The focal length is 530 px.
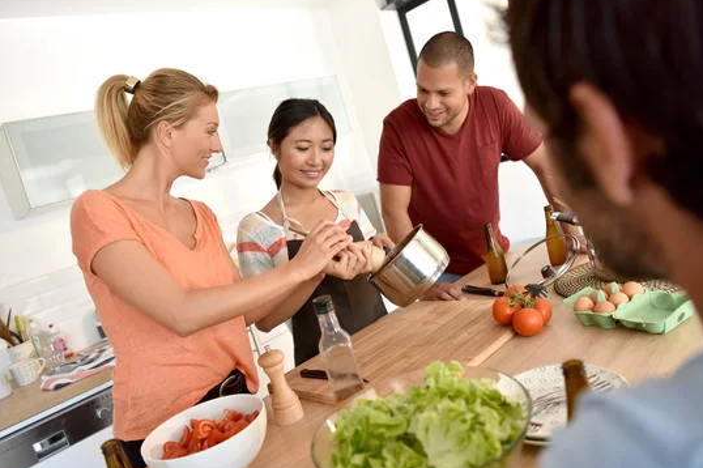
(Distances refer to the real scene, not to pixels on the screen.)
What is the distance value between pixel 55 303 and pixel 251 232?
1801 millimetres

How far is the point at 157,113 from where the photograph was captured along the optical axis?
139 cm

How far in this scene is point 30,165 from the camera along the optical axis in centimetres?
269

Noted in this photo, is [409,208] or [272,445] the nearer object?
[272,445]

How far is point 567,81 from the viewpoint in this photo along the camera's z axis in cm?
43

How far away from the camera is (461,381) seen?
0.75m

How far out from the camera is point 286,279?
1.30 meters

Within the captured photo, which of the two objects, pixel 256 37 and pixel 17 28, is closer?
pixel 17 28

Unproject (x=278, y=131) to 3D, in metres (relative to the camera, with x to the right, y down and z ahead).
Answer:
(-0.25, -0.36, 1.87)

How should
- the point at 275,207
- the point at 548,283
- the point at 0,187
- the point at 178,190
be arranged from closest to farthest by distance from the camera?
1. the point at 548,283
2. the point at 275,207
3. the point at 0,187
4. the point at 178,190

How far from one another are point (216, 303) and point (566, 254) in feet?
3.82

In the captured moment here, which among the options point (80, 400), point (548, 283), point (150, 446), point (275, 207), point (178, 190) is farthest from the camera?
point (178, 190)

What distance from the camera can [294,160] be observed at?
185cm

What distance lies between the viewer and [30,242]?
296 cm

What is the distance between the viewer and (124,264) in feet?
3.86

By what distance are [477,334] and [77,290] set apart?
257 centimetres

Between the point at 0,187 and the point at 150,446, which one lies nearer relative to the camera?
the point at 150,446

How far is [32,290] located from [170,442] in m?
2.38

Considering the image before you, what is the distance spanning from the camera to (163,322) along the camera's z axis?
3.94 ft

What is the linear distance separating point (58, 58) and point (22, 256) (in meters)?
1.20

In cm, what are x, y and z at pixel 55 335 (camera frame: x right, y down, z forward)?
(-165, 56, 295)

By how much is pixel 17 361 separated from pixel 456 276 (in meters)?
2.22

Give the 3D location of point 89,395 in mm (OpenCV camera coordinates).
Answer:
(-1173, 723, 2370)
